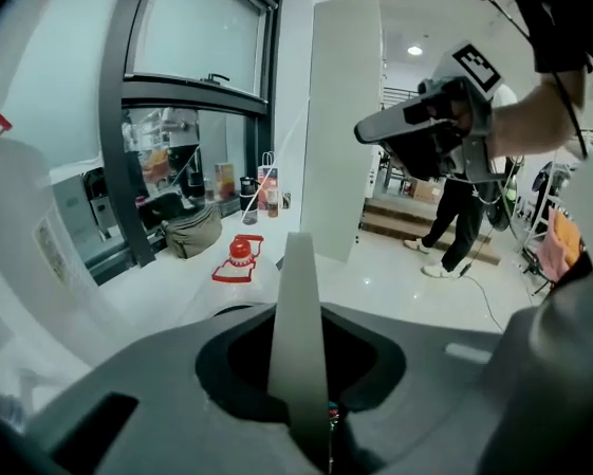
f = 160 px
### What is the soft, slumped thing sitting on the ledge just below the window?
A greyish-green bag

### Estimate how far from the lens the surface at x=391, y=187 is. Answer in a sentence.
The surface at x=391, y=187 is at a depth of 2.468 metres.

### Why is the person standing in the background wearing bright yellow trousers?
The trousers on the person in the background are actually black, not yellow.

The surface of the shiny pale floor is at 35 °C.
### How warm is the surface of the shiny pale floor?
35 °C

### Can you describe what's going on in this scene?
A gripper is in the foreground near a white surface by a dark-framed window, with a large translucent container and a red cap nearby. On the right, someone's arm holds another dark handheld device with a black-and-white marker on it. Behind them, another person stands on a shiny pale floor near wooden steps.

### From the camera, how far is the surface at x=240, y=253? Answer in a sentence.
From where the picture was taken, the surface at x=240, y=253 is about 0.443 metres away.

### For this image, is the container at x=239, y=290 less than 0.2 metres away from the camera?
no

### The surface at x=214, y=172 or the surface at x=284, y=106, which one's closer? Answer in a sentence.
For the surface at x=284, y=106 versus the surface at x=214, y=172, closer to the camera is the surface at x=284, y=106.

